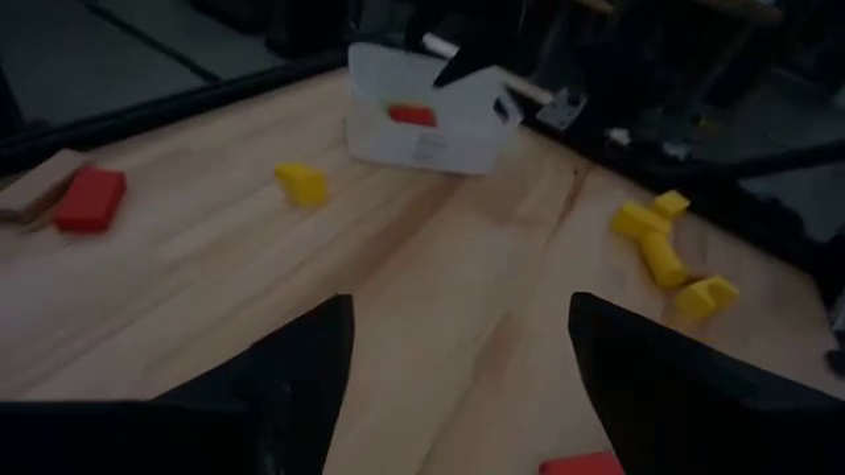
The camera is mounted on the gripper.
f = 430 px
**Question:** I'd like the distance from the camera to the red block near <86, 209>.
A) 57 centimeters
B) 18 centimeters
C) 32 centimeters
**Answer:** C

**Question:** Where's the red block near <86, 209> relative to the claw, left or right?
A) right
B) left
**Answer:** B

